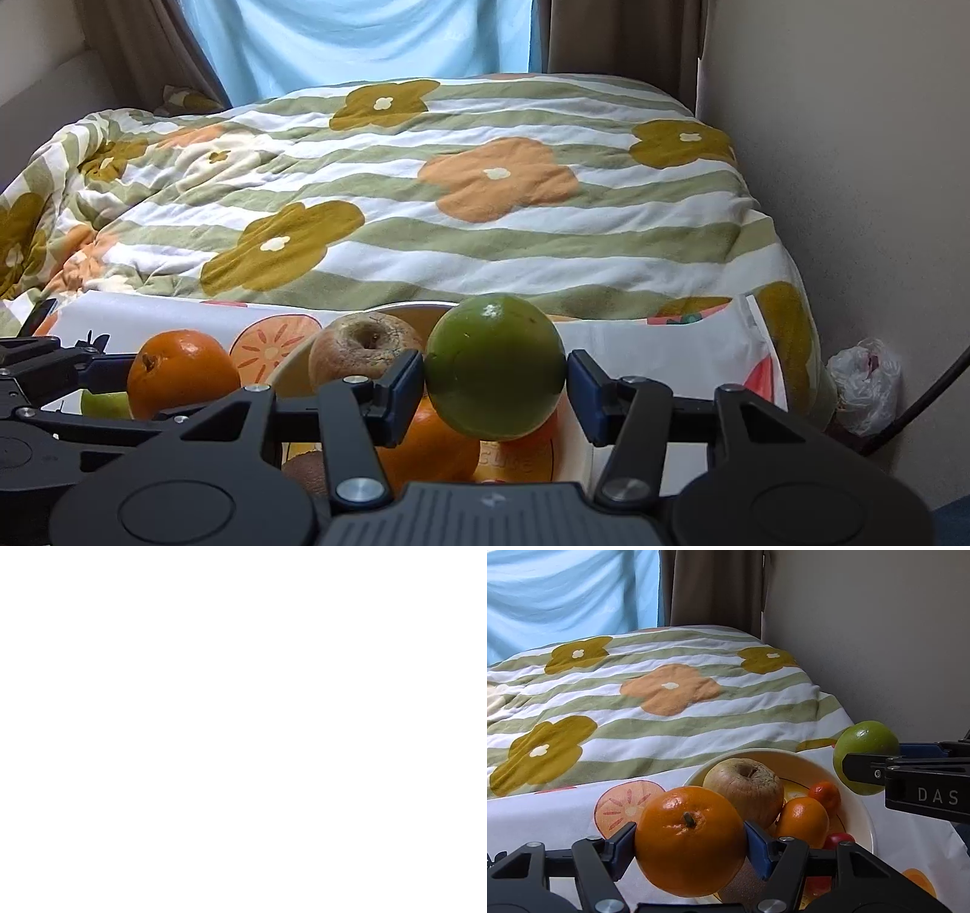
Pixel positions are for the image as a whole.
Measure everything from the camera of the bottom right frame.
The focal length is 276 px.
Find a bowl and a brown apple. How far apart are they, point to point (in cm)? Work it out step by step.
Bowl: at (868, 822), depth ≈ 22.9 cm
Brown apple: at (744, 791), depth ≈ 21.5 cm
Difference in the image plane ≈ 13.9 cm
Depth difference = 22.9 - 21.5 = 1.4 cm
Distance = √(difference in the image plane² + depth difference²) = √(13.9² + 1.4²) = 14.0 cm
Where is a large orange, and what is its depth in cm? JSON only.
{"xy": [690, 841], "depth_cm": 11.7}
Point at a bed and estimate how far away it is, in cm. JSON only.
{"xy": [640, 700], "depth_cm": 73.7}
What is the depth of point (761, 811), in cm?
21.5
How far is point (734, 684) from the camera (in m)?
0.809
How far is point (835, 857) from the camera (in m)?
0.088
